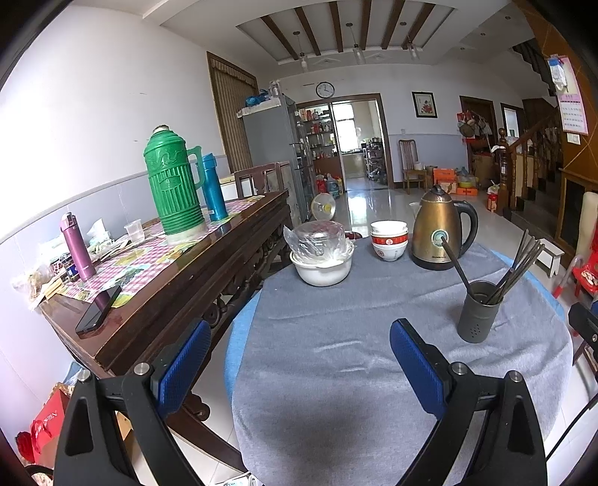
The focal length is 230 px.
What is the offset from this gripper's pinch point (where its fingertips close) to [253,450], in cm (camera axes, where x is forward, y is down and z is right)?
(11.9, 25.8, -6.7)

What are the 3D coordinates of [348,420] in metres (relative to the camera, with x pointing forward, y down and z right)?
(0.280, 0.250, 0.076)

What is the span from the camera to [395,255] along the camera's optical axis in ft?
2.154

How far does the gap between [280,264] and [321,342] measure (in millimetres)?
533

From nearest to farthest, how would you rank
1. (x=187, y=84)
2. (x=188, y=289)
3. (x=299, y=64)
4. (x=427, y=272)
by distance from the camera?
(x=188, y=289) < (x=427, y=272) < (x=187, y=84) < (x=299, y=64)

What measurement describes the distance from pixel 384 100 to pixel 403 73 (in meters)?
0.794

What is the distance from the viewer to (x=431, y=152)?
3.748 metres

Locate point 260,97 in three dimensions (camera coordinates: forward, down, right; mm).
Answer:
(2497, -2118, -501)

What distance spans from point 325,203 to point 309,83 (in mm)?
2996

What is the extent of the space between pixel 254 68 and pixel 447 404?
14.590ft

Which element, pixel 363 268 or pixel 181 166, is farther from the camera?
pixel 363 268

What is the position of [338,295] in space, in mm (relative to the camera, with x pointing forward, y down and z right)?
(581, 101, 103)

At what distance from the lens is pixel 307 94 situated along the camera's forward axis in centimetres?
377.3

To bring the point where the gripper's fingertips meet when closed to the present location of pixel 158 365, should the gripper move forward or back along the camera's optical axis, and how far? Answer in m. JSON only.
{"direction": "back", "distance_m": 0.059}

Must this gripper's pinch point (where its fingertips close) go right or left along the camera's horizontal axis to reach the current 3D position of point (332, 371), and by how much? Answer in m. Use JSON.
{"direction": "right", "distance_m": 0.062}

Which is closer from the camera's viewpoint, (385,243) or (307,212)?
(385,243)

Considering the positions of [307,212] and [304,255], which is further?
[307,212]

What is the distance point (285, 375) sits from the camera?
383 mm

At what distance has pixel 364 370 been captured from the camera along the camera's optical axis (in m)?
0.361

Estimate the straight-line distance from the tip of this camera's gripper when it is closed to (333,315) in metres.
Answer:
0.405

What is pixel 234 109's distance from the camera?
2510 millimetres

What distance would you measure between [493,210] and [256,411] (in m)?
3.689

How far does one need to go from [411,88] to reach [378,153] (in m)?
1.683

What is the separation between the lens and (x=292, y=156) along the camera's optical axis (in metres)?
2.770

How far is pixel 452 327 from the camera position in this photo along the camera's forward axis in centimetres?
38.7

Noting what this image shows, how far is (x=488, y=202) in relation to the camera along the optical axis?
243.1 cm

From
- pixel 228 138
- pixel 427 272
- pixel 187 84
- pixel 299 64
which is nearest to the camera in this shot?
pixel 427 272
